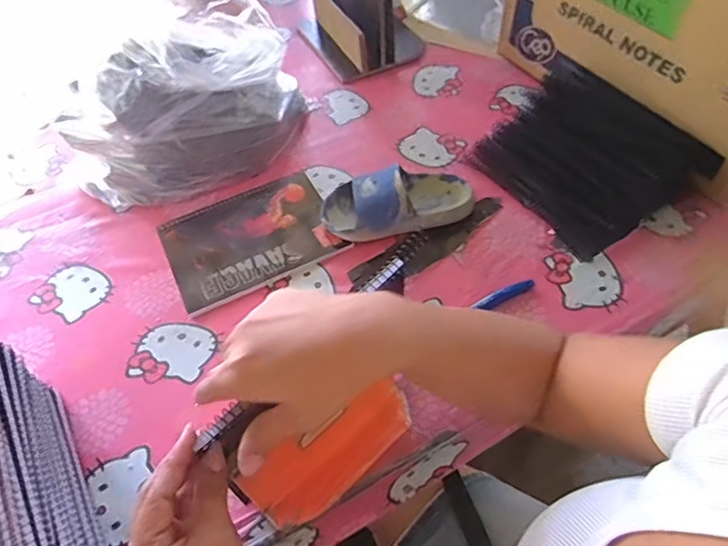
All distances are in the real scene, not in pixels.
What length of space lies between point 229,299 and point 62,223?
0.886 feet

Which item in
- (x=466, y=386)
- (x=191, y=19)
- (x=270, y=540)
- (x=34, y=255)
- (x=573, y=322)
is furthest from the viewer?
(x=191, y=19)

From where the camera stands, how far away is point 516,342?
1.219ft

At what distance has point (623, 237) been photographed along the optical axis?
59.9cm

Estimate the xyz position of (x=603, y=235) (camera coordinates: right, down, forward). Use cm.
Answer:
(26.2, -4.1, 60.0)

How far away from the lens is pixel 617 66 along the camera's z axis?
0.67 m

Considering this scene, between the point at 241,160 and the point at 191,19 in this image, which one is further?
the point at 191,19

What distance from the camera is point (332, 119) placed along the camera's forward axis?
789 mm

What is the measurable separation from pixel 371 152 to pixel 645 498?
1.806 feet

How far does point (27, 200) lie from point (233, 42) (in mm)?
344

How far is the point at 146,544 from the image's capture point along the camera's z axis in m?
0.31

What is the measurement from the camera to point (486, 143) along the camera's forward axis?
714mm

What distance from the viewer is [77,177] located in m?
0.73

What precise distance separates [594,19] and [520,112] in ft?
0.45

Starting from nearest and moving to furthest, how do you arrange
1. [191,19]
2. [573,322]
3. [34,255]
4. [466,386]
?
[466,386] → [573,322] → [34,255] → [191,19]

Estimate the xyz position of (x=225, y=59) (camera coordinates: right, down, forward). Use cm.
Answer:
(-16.9, -25.9, 66.4)

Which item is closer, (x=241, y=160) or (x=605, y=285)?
(x=605, y=285)

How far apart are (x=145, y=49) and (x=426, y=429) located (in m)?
0.50

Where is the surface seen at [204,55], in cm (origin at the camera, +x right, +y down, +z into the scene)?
(-19.1, -26.2, 65.7)

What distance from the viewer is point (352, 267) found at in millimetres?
617

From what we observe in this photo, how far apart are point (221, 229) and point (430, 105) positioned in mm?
355

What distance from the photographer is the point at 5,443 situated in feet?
1.26

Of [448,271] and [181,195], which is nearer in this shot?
[448,271]
